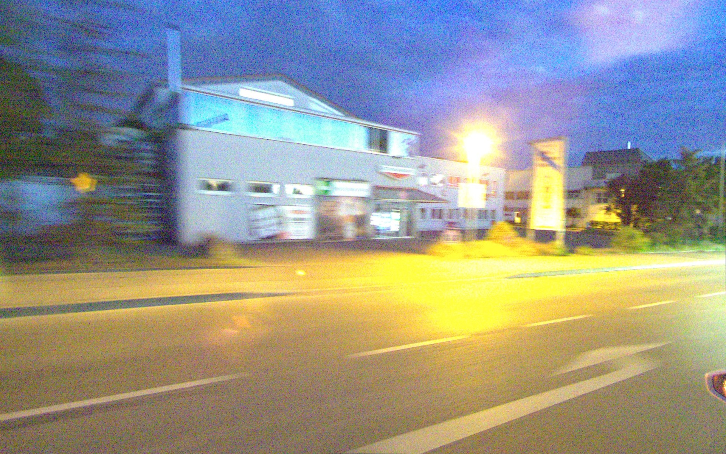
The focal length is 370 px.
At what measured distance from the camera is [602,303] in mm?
7673

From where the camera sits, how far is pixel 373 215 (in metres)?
23.5

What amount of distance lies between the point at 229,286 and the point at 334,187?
14.2m

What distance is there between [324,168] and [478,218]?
79.2 feet

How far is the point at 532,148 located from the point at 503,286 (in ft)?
37.0

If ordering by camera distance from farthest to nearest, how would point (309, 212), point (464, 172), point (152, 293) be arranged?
point (464, 172)
point (309, 212)
point (152, 293)

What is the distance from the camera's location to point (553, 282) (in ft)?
33.8

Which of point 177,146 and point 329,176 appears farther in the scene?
point 329,176

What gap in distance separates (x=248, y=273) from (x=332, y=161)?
1339cm

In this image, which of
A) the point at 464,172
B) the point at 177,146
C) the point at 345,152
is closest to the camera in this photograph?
the point at 177,146

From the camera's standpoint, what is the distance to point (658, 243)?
2118 centimetres

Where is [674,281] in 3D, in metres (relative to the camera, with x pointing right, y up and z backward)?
(9.25, -1.49, -11.17)

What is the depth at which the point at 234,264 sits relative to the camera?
9.49m

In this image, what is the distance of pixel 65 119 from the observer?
8218 mm

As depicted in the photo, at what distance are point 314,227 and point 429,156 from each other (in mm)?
17653

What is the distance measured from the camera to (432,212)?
116 ft

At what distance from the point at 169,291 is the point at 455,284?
6.53 meters

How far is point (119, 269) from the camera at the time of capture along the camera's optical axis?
8.21 metres

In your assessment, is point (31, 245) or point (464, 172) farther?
point (464, 172)

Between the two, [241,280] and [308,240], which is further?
[308,240]

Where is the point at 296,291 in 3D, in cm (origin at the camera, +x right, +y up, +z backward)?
(-147, -125, -791)

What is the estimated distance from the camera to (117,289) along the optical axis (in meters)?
6.91

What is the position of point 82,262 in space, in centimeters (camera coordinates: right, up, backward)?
(-611, -69, -802)
